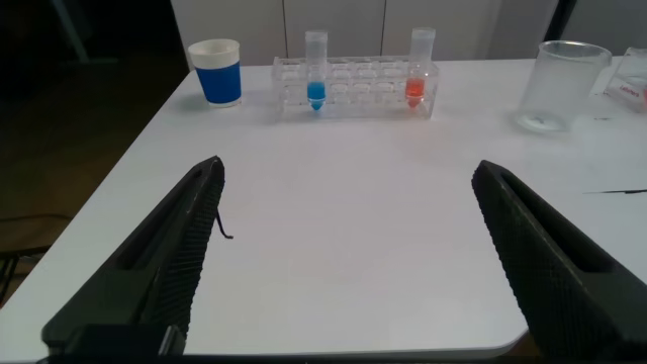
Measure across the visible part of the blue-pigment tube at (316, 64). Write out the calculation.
Actual span ≈ 10.9 cm
Edges: (316, 30), (316, 109)
Apparent span = 109 − 30 = 79 px
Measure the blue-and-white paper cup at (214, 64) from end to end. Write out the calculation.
Actual span ≈ 10.7 cm
Edges: (213, 39), (216, 106)
Apparent span = √((216 − 213)² + (106 − 39)²) = 67 px
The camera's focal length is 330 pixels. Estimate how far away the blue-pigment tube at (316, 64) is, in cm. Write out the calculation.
Depth = focal length × actual span ÷ apparent span = 330 × 10.9 ÷ 79 = 45.5 cm
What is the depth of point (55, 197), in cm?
155.9
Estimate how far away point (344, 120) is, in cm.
49.2
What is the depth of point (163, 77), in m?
2.64
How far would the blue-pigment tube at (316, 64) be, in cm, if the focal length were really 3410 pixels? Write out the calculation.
Depth = focal length × actual span ÷ apparent span = 3410 × 10.9 ÷ 79 = 470.5 cm
